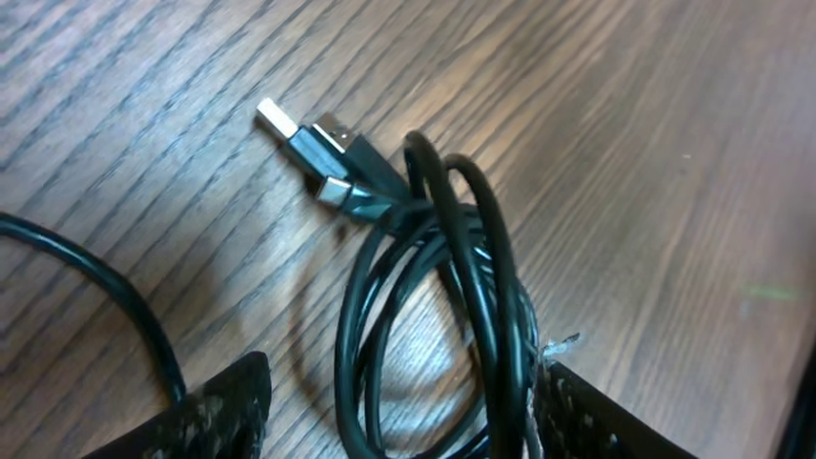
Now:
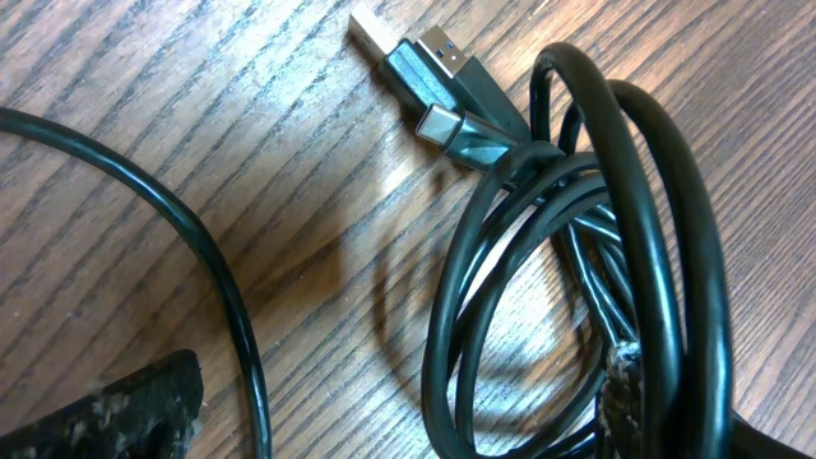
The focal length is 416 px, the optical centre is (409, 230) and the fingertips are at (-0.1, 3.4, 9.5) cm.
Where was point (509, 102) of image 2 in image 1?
[391, 168]
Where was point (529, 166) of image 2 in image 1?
[409, 218]
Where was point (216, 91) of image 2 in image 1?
[139, 171]
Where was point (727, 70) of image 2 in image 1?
[556, 135]
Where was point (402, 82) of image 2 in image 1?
[302, 158]
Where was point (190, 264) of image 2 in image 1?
[117, 325]
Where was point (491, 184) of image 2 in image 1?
[376, 235]
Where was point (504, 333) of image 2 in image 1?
[407, 357]
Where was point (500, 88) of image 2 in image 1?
[383, 158]
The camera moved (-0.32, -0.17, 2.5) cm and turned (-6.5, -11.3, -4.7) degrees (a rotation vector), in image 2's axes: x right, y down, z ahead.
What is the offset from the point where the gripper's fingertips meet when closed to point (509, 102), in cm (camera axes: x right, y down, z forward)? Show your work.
In image 1: (391, 168)
Lens distortion: small
Without the rotation = (391, 168) rotated by (6.5, 11.3, 4.7) degrees = (481, 120)
Parallax in x = 481 − 509 = -28 px
Pixels from centre = 481 − 409 = 72 px
Depth = (focal length × move right − pixels from centre × move ahead) ÷ parallax = (416 × (-0.32) − 72 × 2.5) ÷ (-28) = (-133.12 − 180) ÷ (-28) = -313.12 ÷ (-28) = 11.2 cm
Right of the camera = (x − centre x) × depth ÷ focal length = (509 − 409) × 11.2 ÷ 416 = 2.7 cm
Down from the camera = (y − centre y) × depth ÷ focal length = (102 − 230) × 11.2 ÷ 416 = -3.4 cm
From the fingertips = (right, down, depth) − fingertips = (2.7, -3.4, 11.2) − (-0.1, 3.4, 9.5) = (2.8, -6.8, 1.7) cm
If I closed now, would that point be between the fingertips? no
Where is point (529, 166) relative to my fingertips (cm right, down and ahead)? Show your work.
In image 1: (409, 218)
Lens distortion: small
Without the rotation = (409, 218) rotated by (6.5, 11.3, 4.7) degrees = (496, 173)
Parallax in x = 496 − 529 = -33 px
Pixels from centre = 496 − 409 = 87 px
Depth = (focal length × move right − pixels from centre × move ahead) ÷ parallax = (416 × (-0.32) − 87 × 2.5) ÷ (-33) = (-133.12 − 217.5) ÷ (-33) = -350.62 ÷ (-33) = 10.6 cm
Right of the camera = (x − centre x) × depth ÷ focal length = (529 − 409) × 10.6 ÷ 416 = 3.1 cm
Down from the camera = (y − centre y) × depth ÷ focal length = (166 − 230) × 10.6 ÷ 416 = -1.6 cm
From the fingertips = (right, down, depth) − fingertips = (3.1, -1.6, 10.6) − (-0.1, 3.4, 9.5) = (3.2, -5.0, 1.1) cm
If I closed now, would that point be between the fingertips? no
